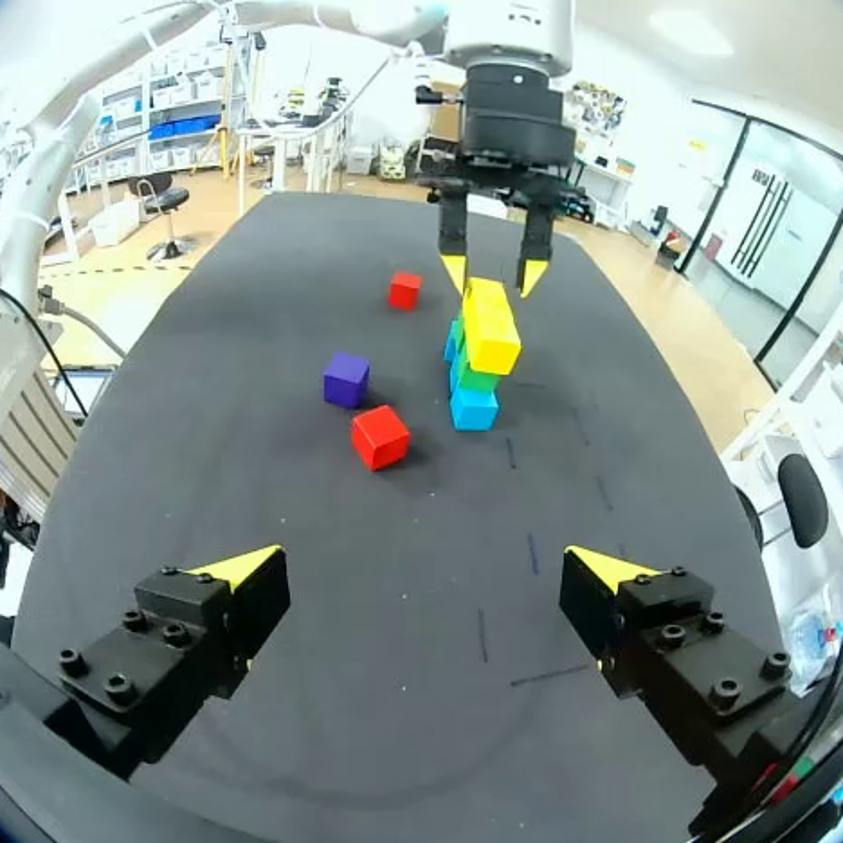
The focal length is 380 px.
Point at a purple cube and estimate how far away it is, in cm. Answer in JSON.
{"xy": [344, 379], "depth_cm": 28.8}
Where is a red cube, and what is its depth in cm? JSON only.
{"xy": [380, 436], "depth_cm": 26.1}
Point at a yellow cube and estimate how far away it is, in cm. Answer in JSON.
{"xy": [489, 323], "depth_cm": 27.4}
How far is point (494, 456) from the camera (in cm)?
30.9
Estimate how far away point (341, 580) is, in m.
0.217
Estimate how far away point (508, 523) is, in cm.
27.0
